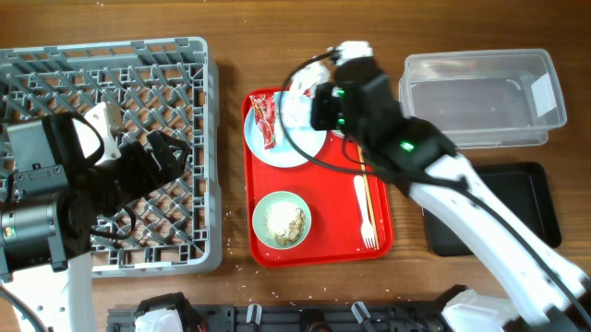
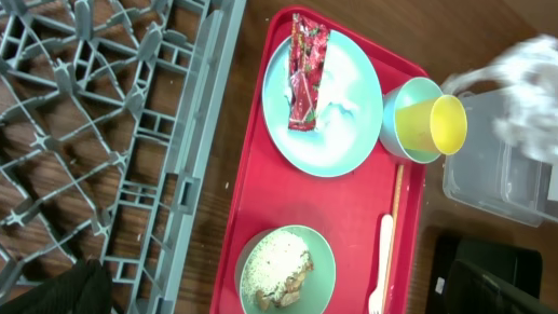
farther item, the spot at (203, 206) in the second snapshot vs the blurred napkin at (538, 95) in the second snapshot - the spot at (203, 206) in the second snapshot
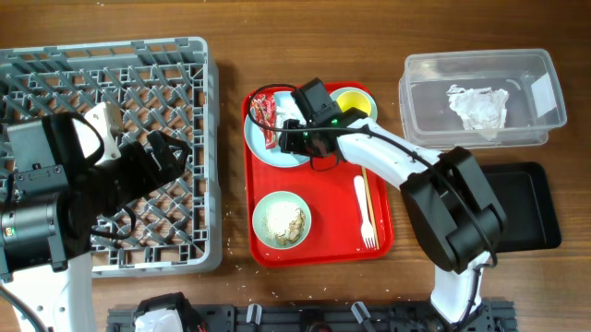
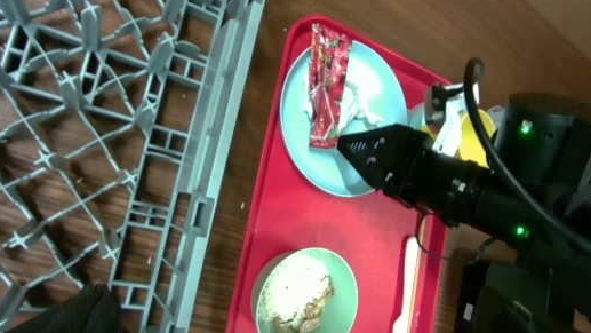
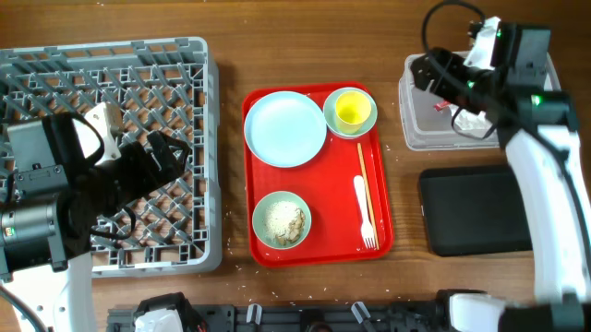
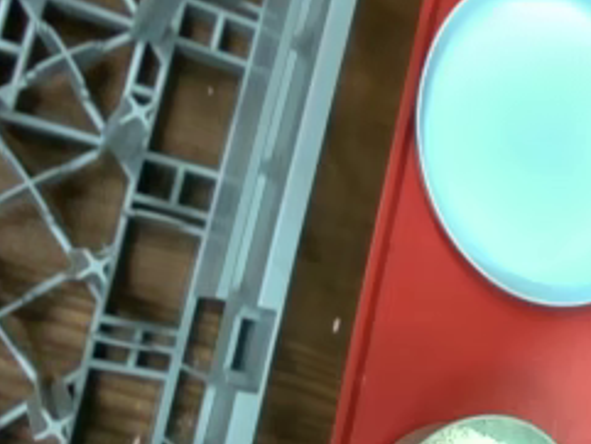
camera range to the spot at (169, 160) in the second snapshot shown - 356 millimetres
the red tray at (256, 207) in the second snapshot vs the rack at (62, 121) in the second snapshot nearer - the rack
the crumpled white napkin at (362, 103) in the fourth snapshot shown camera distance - 471 millimetres
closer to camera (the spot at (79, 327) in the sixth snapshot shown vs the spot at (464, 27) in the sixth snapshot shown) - the spot at (79, 327) in the sixth snapshot shown
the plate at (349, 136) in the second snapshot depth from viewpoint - 474 millimetres
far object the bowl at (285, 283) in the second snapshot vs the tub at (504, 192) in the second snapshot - the tub
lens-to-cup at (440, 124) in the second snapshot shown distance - 438 millimetres
